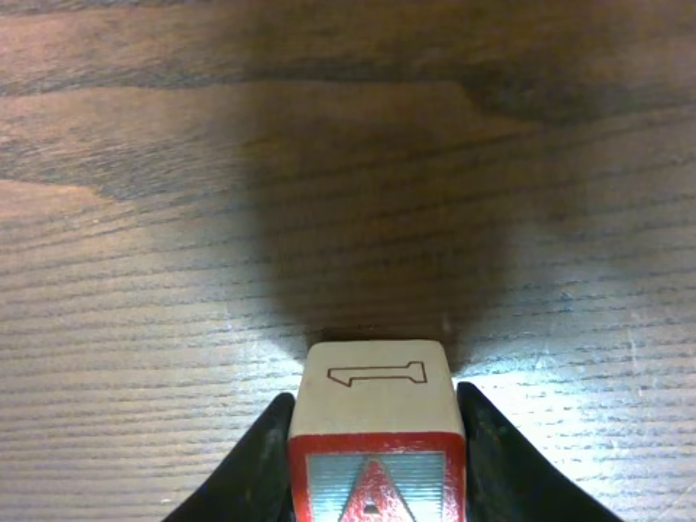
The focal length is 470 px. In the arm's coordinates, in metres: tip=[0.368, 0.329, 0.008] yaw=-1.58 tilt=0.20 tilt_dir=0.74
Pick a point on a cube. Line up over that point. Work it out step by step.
Cube: pixel (377, 444)
Where the gripper would land: (364, 431)
Gap right in the picture: about 0.004 m
Gap up in the picture: about 0.009 m (measured in the arm's xy plane; from this camera angle, the point appears below the landing spot)
Picture right, in the arm's axes = (cos(yaw), sin(yaw)) = (cos(-1.58), sin(-1.58)) = (-0.009, -1.000)
Picture up, in the arm's axes = (-sin(yaw), cos(yaw)) = (1.000, -0.009)
Move = gap right * picture right + gap up * picture up = 0.004 * (-0.009, -1.000) + 0.009 * (1.000, -0.009) = (0.009, -0.004) m
Goal = tip + move = (0.368, 0.329) + (0.009, -0.004) = (0.377, 0.325) m
Distance to move = sqrt(0.009^2 + (-0.004)^2) = 0.010 m
Lined up before moving (within 0.02 m)? 0.010 < 0.02, so yes
